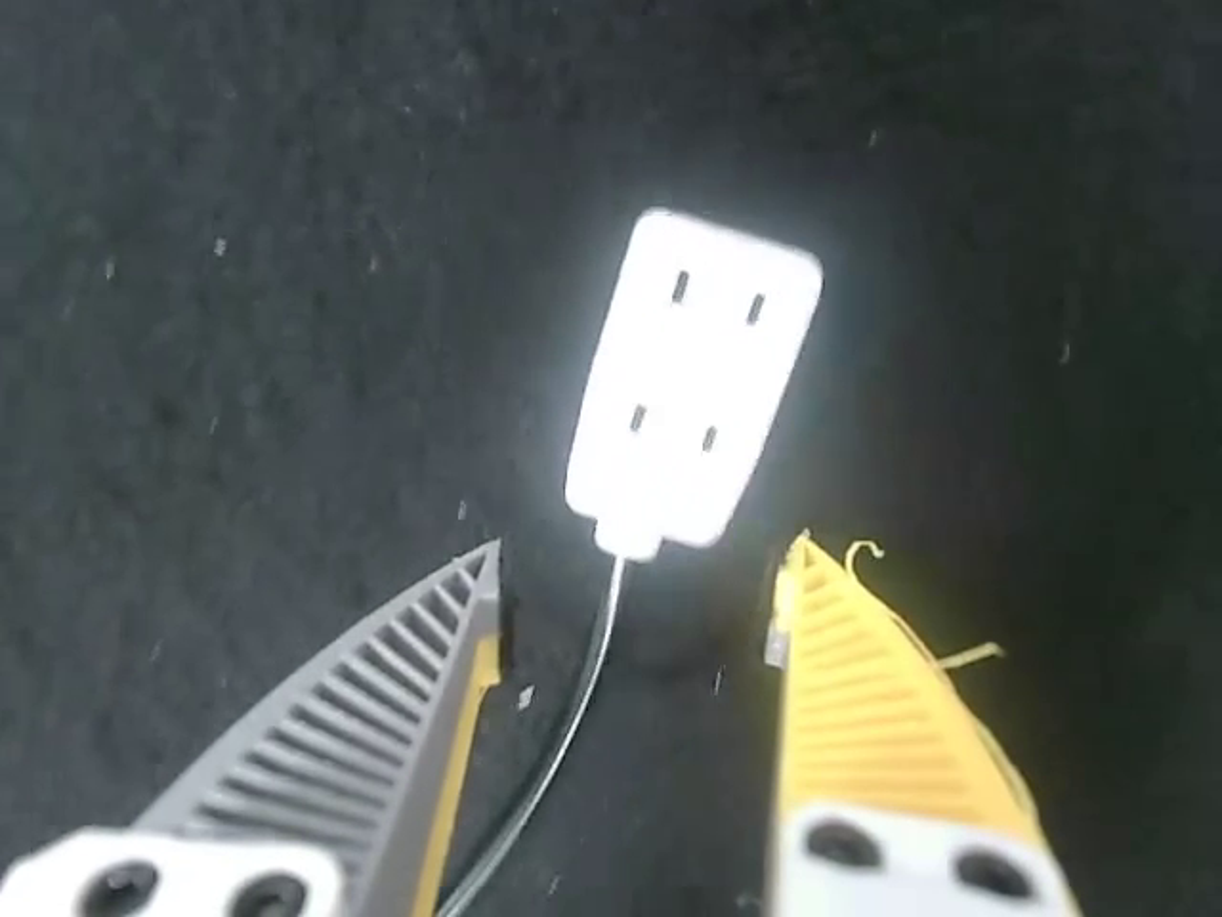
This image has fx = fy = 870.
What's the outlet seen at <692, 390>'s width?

roughly 3.3 cm

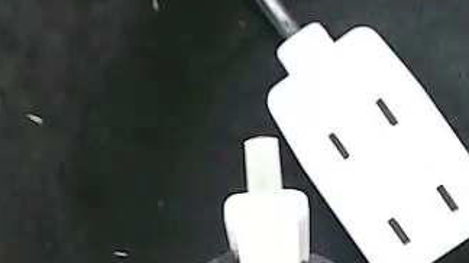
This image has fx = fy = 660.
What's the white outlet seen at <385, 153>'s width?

roughly 3.2 cm

